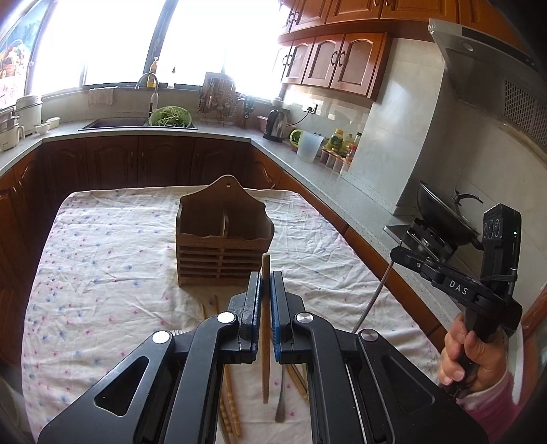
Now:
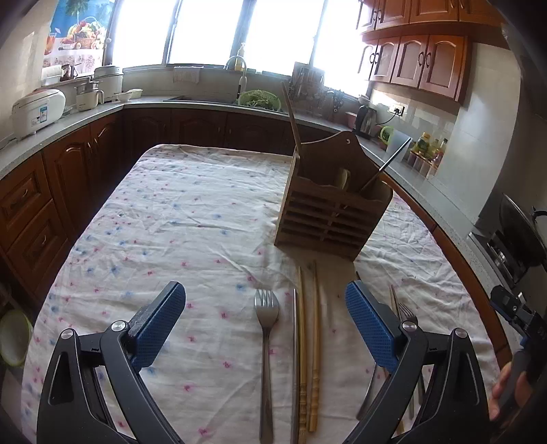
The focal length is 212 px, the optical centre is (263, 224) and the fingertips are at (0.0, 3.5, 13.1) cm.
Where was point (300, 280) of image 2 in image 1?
[204, 316]
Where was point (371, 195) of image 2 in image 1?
[254, 234]
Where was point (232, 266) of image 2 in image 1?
[147, 315]
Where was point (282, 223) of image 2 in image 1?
[180, 270]
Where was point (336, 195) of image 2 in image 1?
[219, 243]
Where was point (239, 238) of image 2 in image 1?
[148, 286]
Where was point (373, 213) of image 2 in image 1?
[258, 250]
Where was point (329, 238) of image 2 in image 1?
[224, 274]
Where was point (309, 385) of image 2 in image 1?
[226, 401]
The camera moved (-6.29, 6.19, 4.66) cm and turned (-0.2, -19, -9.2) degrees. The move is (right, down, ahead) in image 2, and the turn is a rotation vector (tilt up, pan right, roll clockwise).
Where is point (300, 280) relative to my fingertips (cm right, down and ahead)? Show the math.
Same point in image 1: (204, 316)
Lens distortion: too large to triangulate
Estimated depth ≈ 27.5 cm
Right of the camera ≈ 5.1 cm
Down from the camera ≈ 7.5 cm
From the fingertips = (right, down, depth) - fingertips = (5.1, 7.5, 27.5) - (0.0, 3.5, 13.1) = (5.1, 4.0, 14.4) cm
Between the fingers? no
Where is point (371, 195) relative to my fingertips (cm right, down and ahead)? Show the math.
Same point in image 1: (254, 234)
Lens distortion: too large to triangulate
Estimated depth ≈ 29.7 cm
Right of the camera ≈ 16.8 cm
Down from the camera ≈ -4.4 cm
From the fingertips = (right, down, depth) - fingertips = (16.8, -4.4, 29.7) - (0.0, 3.5, 13.1) = (16.8, -7.9, 16.6) cm
Between the fingers? no
